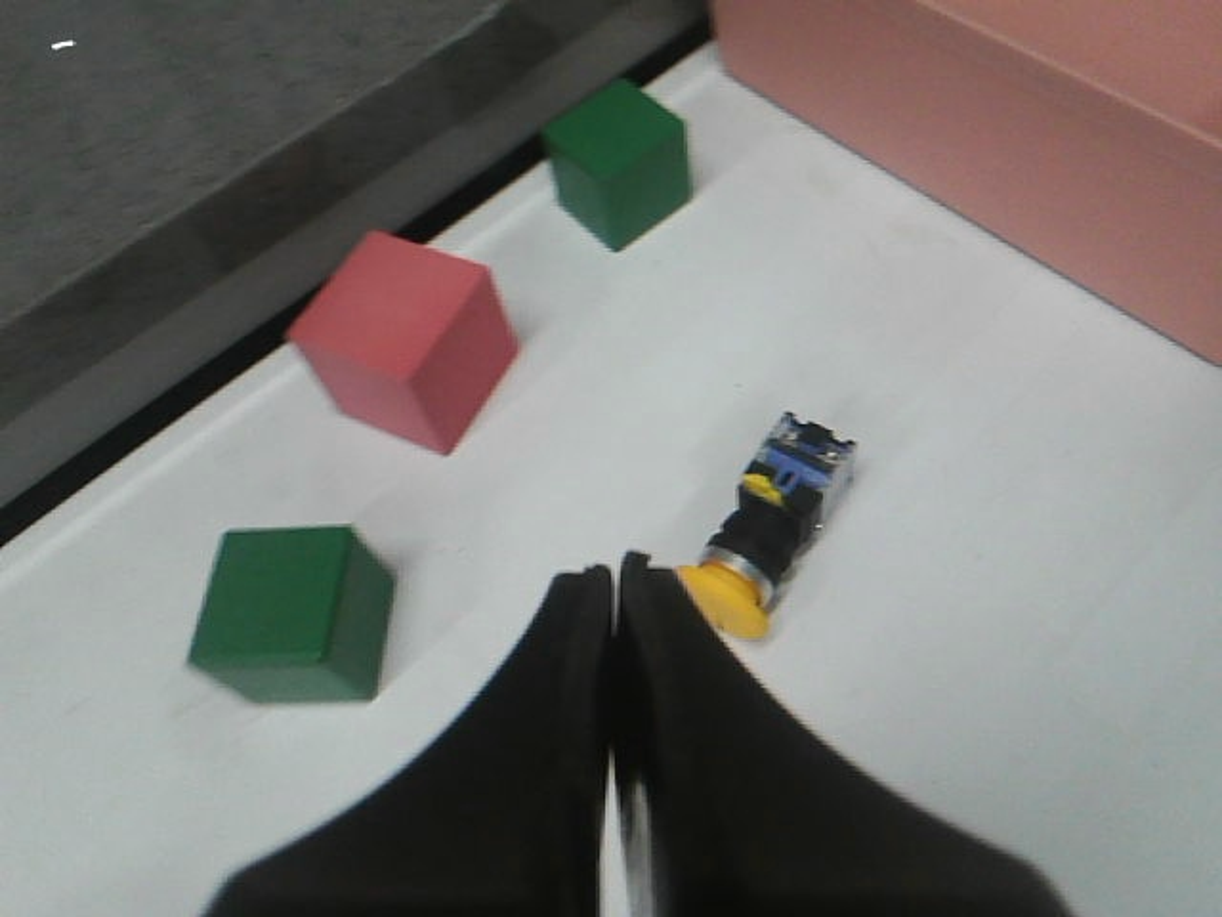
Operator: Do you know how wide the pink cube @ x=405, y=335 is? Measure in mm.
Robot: That'd be about 81 mm.
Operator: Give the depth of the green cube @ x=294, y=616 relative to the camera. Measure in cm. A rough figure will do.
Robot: I'd estimate 32 cm.
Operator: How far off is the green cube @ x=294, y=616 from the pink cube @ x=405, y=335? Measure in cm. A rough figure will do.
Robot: About 11 cm apart.
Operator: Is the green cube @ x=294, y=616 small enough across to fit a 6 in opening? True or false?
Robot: true
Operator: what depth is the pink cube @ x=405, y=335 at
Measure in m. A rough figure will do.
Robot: Somewhere near 0.36 m.
